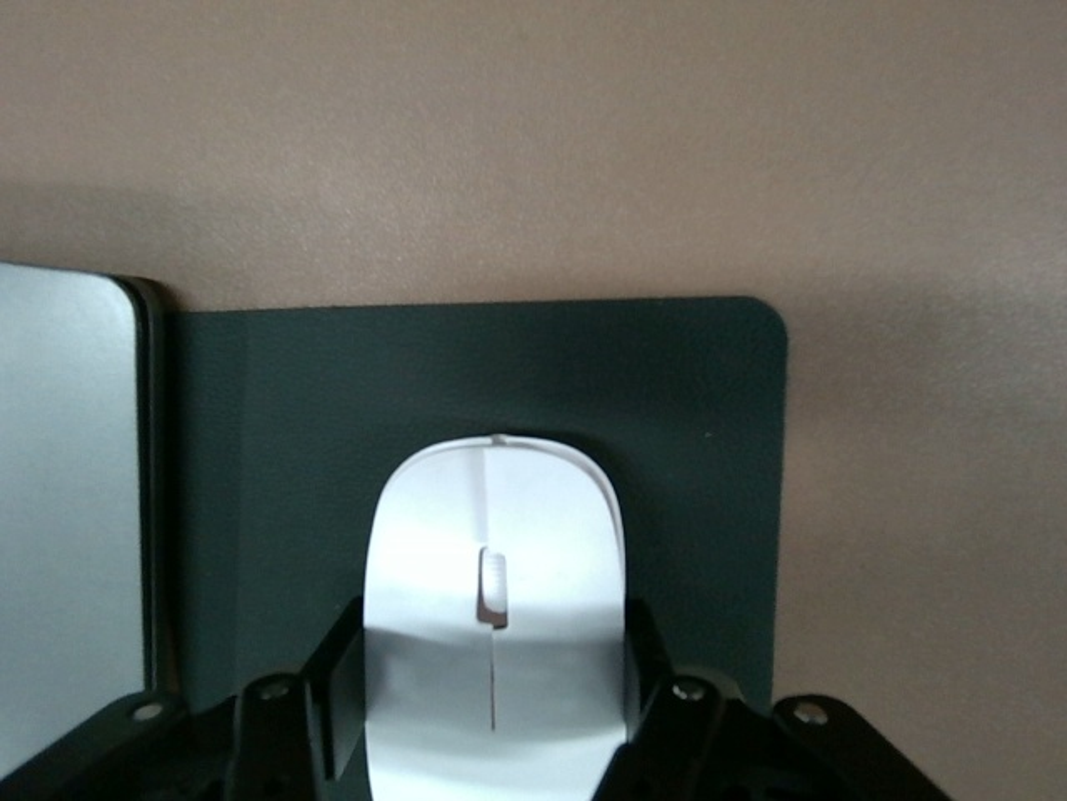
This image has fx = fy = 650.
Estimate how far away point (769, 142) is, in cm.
14.3
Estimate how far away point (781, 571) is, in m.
0.159
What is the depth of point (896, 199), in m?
0.143
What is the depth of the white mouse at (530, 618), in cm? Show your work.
Physical size ~ 5.5 cm
Edges: (364, 618), (624, 618)
Apparent size = 624 - 364 = 260 px
Depth = focal length * physical size / apparent size = 650 * 5.5 / 260 = 13.8 cm
